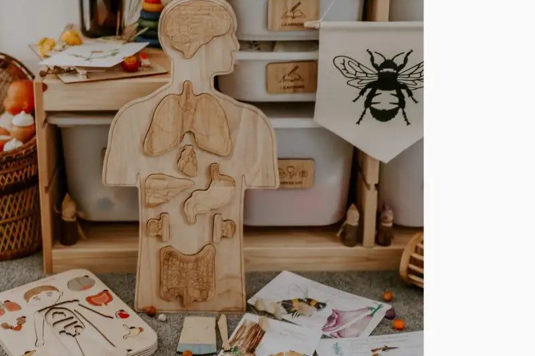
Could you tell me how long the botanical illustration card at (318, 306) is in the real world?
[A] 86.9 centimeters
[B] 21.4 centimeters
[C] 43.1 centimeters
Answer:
[B] 21.4 centimeters
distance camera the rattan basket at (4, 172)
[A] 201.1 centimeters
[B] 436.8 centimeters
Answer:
[A] 201.1 centimeters
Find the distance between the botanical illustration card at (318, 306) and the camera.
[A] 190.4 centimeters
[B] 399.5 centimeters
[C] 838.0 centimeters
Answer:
[A] 190.4 centimeters
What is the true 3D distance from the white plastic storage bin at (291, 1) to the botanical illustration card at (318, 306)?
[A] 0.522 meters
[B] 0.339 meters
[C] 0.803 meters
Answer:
[A] 0.522 meters
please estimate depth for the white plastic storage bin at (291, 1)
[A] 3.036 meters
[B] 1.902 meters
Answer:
[B] 1.902 meters
